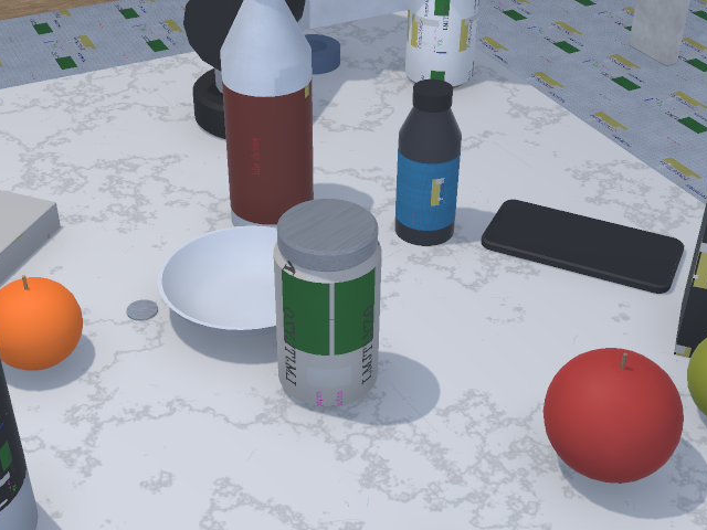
What is the distance between the camera and the coin seen at [141, 309]? A rough figure will do.
763 mm from the camera.
Measure the straight-line distance from the coin seen at [141, 309] to the bottle seen at [428, 167]. A rough figure will do.
Approximately 239 mm.
please estimate depth for the bottle seen at [428, 167]
A rough figure will do.
It's roughly 795 mm from the lens.
What's the straight distance from the jar seen at [327, 300] over to the phone seen at [584, 245]? A rough figure will do.
Around 284 mm.
Estimate depth: the phone seen at [584, 245]. A rough figure will do.
Close to 826 mm.
Give me the range from the camera to the jar seen at [327, 300]. A rough figure will do.
It's 627 mm away.
What's the distance to the surface at [429, 245] from the camera position? A rough figure will do.
Approximately 837 mm.
Which object, the surface at [570, 427] or the surface at [496, 165], has more distance to the camera?
The surface at [496, 165], by depth.
